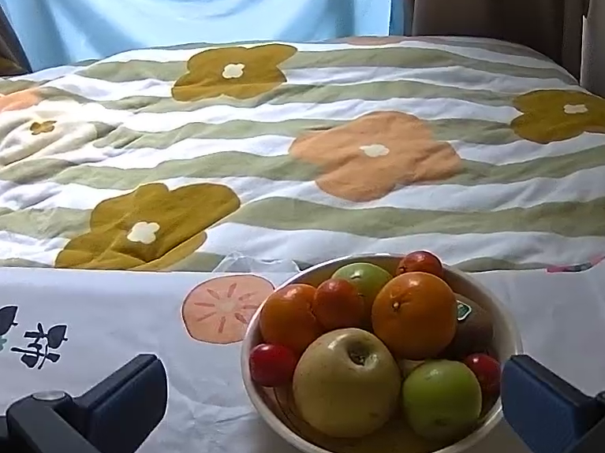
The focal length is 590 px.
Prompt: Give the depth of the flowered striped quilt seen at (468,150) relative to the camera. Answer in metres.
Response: 1.029

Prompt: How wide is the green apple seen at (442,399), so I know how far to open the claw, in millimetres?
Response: 53

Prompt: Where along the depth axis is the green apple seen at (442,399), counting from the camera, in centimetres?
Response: 35.8

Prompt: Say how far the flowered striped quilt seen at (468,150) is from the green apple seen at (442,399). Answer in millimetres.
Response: 736

